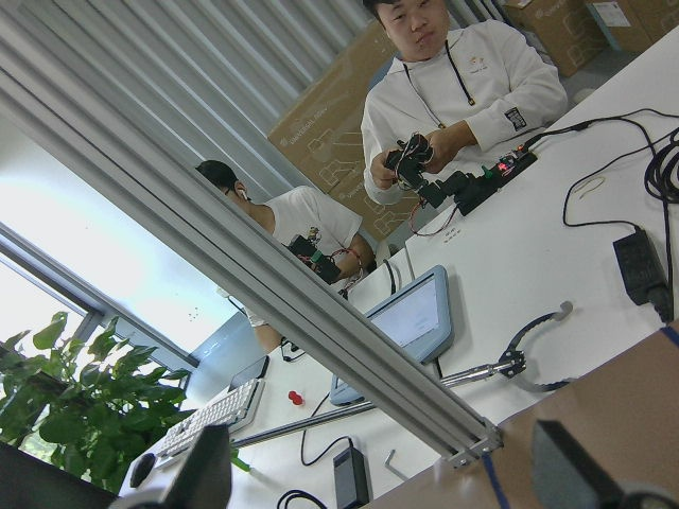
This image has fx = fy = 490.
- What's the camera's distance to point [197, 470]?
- Roughly 11.7 cm.
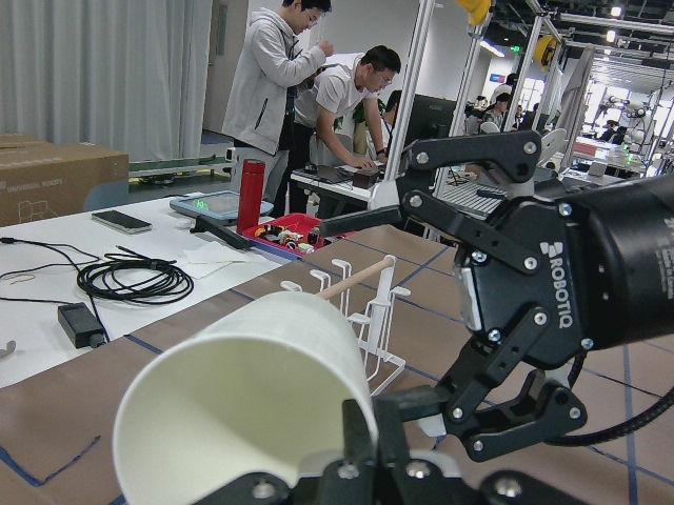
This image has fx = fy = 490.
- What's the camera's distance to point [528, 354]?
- Roughly 22.0 cm.
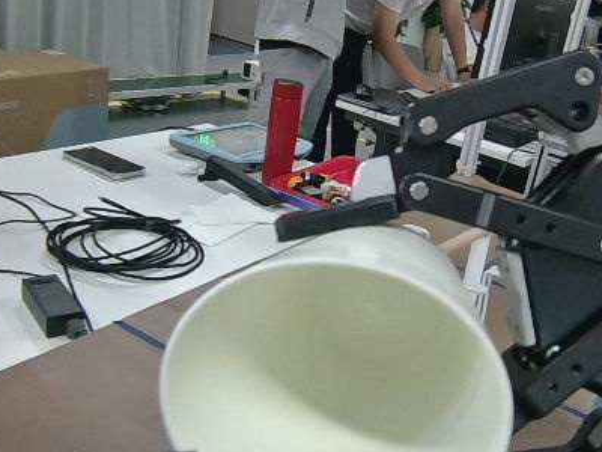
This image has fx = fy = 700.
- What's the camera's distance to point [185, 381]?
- Roughly 20.5 cm.
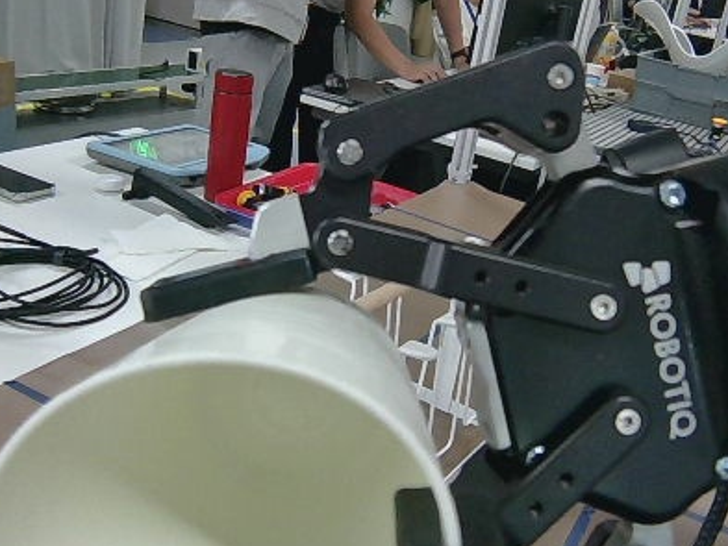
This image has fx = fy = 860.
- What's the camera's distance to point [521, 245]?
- Roughly 18.3 cm.
